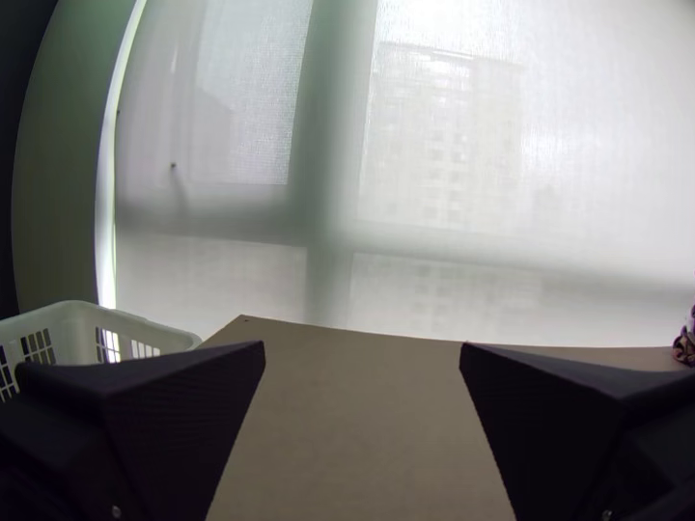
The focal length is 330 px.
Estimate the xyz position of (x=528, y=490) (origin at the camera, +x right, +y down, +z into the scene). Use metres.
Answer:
(0.045, 0.058, 0.060)

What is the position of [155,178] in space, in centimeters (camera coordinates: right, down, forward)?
(-42.1, -18.0, 62.9)

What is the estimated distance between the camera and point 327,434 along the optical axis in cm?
29.1

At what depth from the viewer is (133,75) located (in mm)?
593

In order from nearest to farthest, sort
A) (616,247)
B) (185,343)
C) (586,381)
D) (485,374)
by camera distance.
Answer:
1. (586,381)
2. (485,374)
3. (185,343)
4. (616,247)

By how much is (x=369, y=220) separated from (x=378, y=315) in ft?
0.623

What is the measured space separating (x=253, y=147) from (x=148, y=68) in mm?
374

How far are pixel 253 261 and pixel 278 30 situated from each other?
0.486 m

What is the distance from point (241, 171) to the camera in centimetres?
61.4

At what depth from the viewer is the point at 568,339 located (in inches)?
24.17

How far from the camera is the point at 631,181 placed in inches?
20.95

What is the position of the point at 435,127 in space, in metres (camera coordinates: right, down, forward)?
(0.164, -0.250, 0.576)

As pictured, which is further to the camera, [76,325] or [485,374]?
[76,325]

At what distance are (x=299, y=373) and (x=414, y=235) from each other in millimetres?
344

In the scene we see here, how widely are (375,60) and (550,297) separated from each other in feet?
1.968

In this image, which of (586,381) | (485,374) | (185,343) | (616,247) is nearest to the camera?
(586,381)

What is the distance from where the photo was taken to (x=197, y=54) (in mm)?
575

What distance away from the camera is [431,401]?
1.177ft

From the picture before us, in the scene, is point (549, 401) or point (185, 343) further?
point (185, 343)

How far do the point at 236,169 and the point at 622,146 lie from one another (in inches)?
32.95

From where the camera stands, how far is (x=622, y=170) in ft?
1.745

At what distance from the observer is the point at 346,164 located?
0.607 metres

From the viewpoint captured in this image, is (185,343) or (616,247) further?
(616,247)
